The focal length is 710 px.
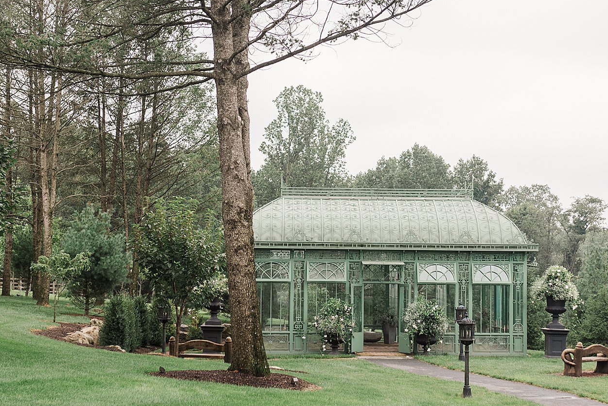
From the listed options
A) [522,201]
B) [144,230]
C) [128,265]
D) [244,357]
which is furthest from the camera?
[522,201]

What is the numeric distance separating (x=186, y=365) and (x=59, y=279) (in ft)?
32.6

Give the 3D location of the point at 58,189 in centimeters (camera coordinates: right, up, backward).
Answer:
(-1143, 66, -3380)

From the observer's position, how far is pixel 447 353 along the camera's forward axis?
20.9m

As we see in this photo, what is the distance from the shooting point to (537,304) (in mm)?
24797

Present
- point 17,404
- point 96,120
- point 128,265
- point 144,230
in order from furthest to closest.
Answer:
point 96,120 → point 128,265 → point 144,230 → point 17,404

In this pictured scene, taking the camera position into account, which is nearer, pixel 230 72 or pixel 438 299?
pixel 230 72

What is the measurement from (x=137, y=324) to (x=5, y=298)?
12.3m

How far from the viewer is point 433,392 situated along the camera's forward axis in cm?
1290

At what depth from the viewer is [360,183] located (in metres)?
54.2

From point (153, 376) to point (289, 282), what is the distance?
943cm

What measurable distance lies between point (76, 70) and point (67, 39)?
121cm

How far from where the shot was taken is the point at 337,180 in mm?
47830

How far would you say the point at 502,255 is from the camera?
21.6 metres

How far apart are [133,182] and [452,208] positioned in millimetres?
16198

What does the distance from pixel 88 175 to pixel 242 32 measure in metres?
22.4

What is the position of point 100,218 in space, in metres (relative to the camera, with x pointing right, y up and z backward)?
(-7.02, -0.52, -25.03)

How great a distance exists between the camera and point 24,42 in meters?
11.5

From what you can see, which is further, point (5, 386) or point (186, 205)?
point (186, 205)

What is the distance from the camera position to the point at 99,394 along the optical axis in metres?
9.79

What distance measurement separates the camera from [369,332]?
956 inches

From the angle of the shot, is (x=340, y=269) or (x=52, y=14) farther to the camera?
(x=52, y=14)

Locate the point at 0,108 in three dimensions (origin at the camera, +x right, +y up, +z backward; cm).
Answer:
(-1187, 370, -2839)
